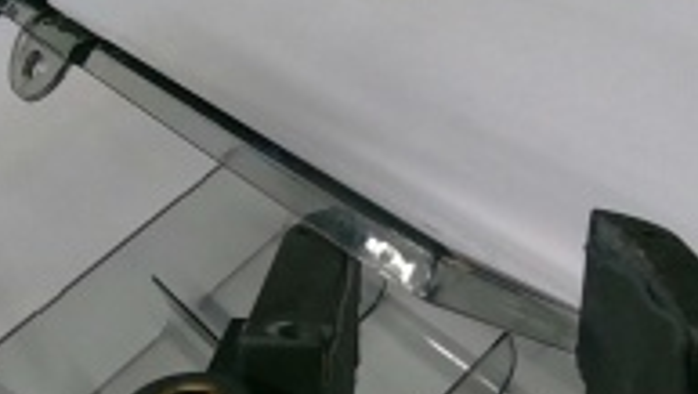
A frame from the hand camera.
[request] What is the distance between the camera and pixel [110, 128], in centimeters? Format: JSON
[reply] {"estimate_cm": 40.8}
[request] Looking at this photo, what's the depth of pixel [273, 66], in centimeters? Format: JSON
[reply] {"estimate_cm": 40.2}
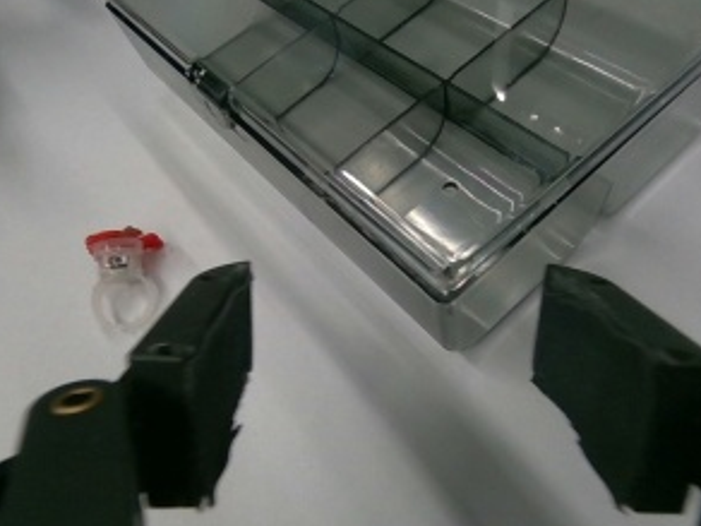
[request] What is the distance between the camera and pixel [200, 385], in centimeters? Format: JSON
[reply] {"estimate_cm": 6.9}
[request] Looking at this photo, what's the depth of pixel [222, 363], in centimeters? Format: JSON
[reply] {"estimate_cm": 7.9}
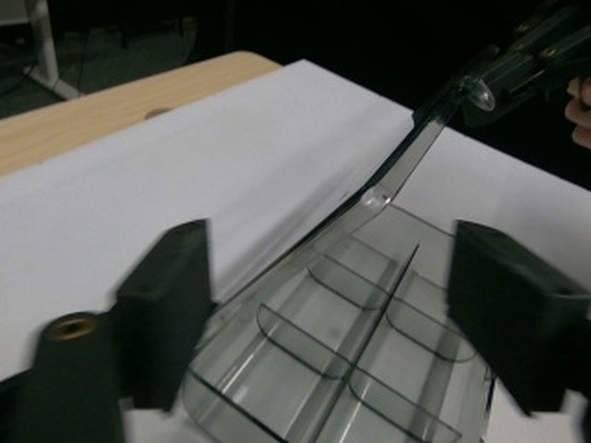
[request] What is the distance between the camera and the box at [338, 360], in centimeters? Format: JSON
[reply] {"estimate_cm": 20.9}
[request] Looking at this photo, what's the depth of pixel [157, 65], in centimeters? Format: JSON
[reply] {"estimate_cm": 200.3}
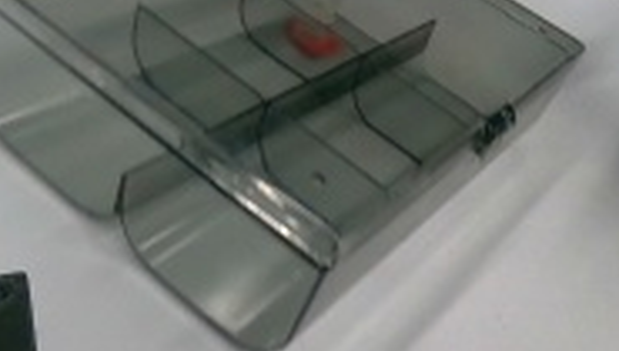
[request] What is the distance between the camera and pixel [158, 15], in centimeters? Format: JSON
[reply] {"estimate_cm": 26.9}
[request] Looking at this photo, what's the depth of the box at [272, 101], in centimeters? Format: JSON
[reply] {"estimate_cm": 24.2}
